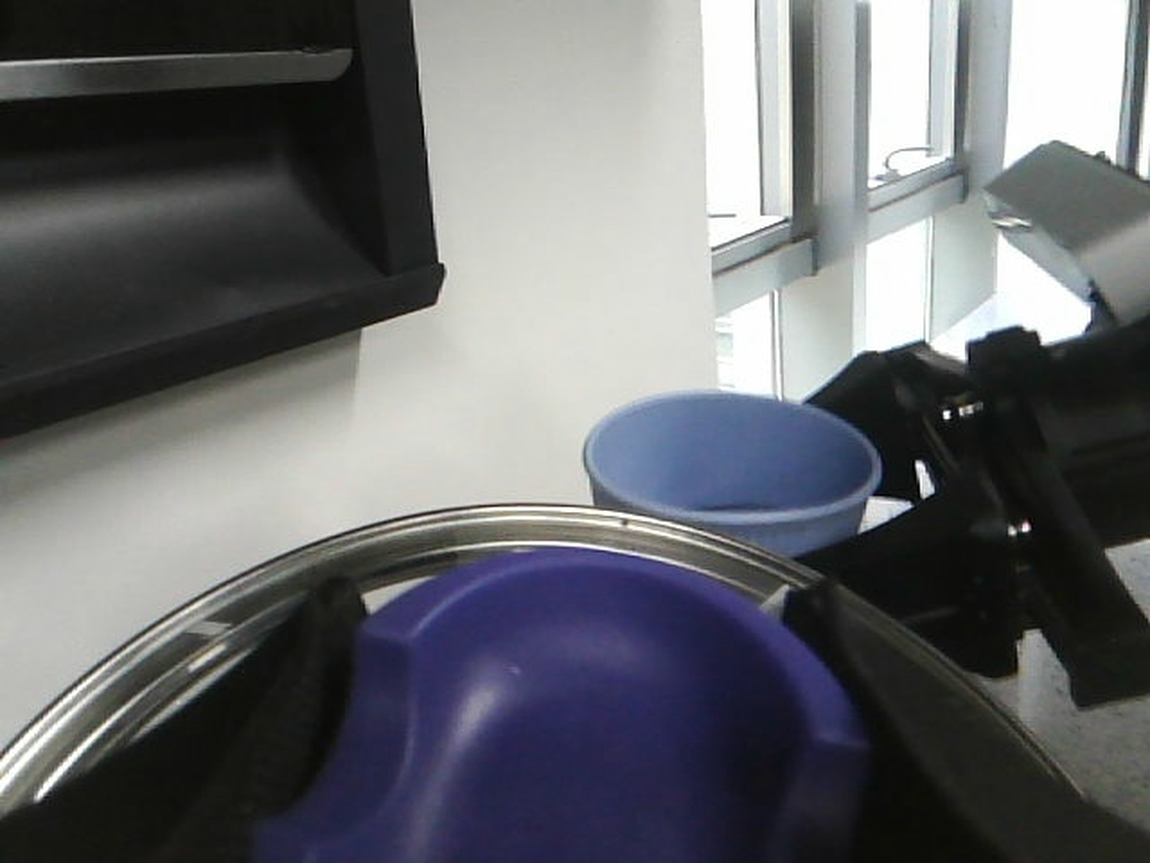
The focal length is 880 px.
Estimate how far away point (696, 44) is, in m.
0.753
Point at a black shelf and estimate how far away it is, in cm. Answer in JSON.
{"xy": [200, 236], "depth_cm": 40.3}
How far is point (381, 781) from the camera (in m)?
0.081
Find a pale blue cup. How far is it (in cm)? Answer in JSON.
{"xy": [728, 471], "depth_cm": 30.8}
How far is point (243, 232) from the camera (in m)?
0.418
